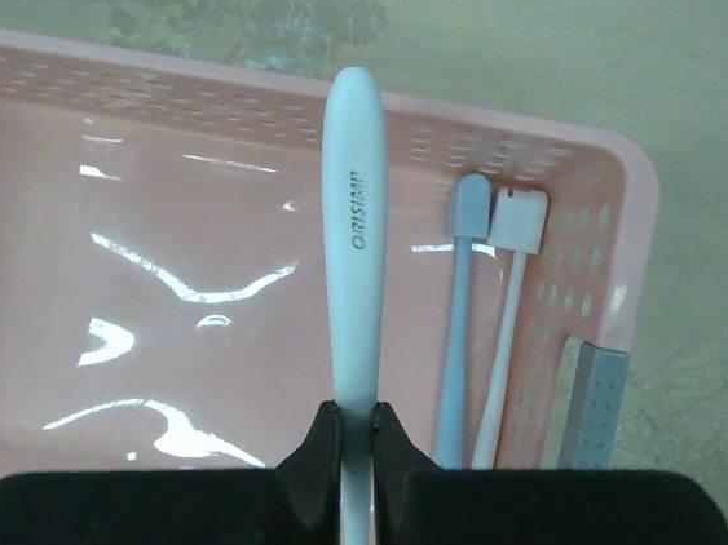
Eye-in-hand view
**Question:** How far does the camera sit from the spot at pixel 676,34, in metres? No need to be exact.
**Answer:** 0.24

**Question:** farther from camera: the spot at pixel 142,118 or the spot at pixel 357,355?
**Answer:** spot at pixel 142,118

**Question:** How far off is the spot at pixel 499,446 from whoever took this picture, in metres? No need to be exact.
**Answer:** 0.24

